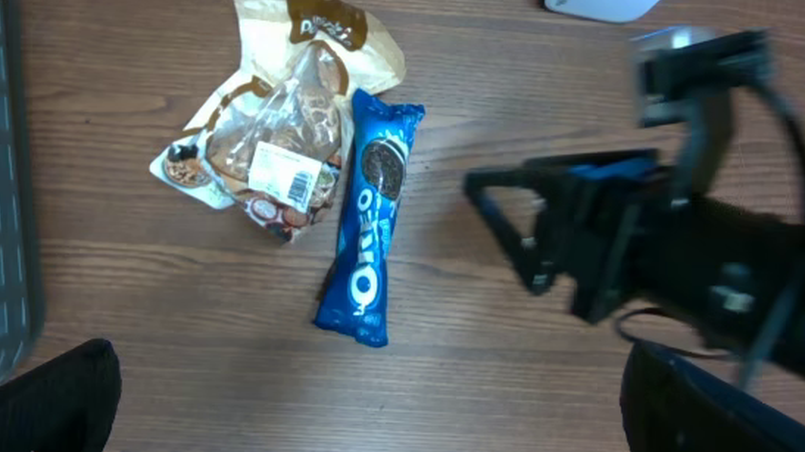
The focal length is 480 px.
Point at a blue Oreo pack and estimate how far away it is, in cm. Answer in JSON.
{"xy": [353, 306], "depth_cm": 36.0}
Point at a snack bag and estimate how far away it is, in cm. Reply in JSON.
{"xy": [292, 18], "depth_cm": 37.8}
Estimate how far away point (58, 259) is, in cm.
38.4
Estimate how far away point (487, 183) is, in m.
0.27
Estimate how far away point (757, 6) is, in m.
0.44
